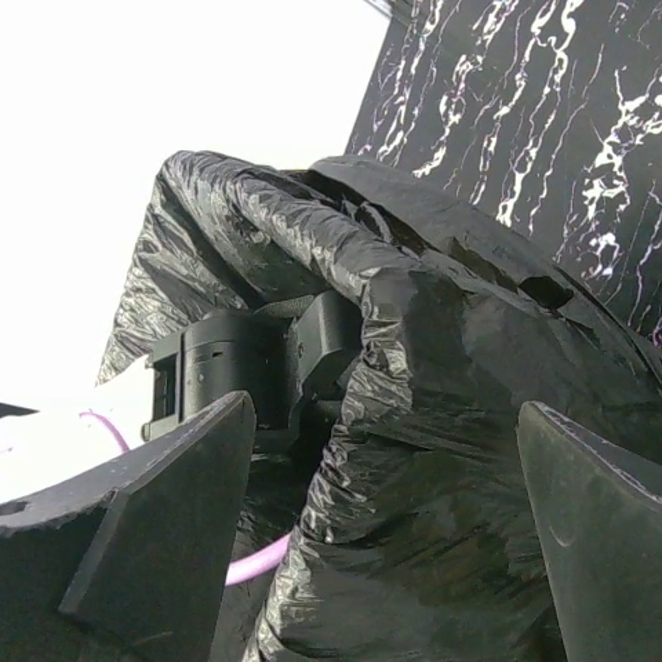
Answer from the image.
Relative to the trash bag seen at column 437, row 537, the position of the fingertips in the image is higher.
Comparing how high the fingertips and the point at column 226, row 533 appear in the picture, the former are higher.
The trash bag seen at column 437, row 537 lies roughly 2.7 inches from the fingertips.
